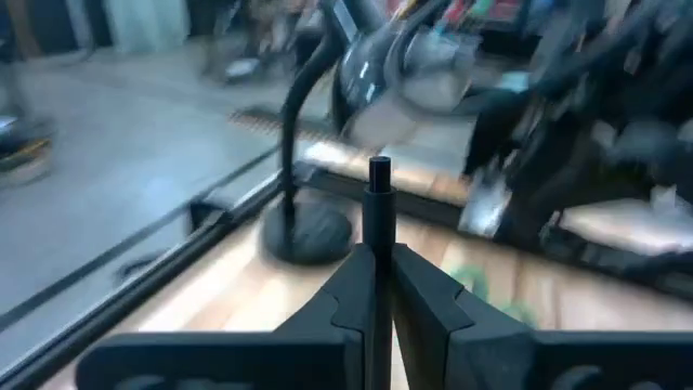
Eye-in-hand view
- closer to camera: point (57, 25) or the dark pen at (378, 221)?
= dark pen at (378, 221)
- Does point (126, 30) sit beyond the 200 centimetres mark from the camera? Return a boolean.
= true
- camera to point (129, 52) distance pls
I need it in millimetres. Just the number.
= 4149
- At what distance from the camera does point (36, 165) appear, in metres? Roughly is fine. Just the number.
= 2.21
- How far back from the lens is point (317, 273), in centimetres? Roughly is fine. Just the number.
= 43
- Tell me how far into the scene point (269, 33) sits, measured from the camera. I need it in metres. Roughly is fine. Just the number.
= 3.72
